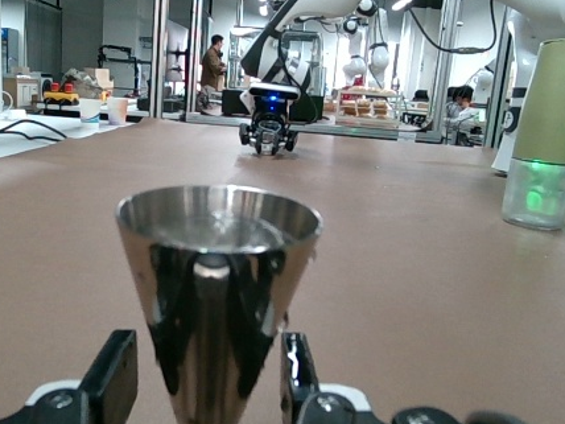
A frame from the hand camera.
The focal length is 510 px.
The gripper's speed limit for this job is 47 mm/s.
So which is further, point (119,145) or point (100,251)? Point (119,145).
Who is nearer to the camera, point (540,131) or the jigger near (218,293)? The jigger near (218,293).
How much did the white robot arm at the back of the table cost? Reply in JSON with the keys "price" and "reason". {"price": null, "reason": "can't tell the price from a photo"}
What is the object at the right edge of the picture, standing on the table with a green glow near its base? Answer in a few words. A green cylinder with a clear base
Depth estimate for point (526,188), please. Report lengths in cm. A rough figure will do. 68 cm.
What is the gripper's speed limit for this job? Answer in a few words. 47 mm/s
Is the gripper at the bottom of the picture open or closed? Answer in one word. Open
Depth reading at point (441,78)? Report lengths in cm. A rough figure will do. 235 cm.
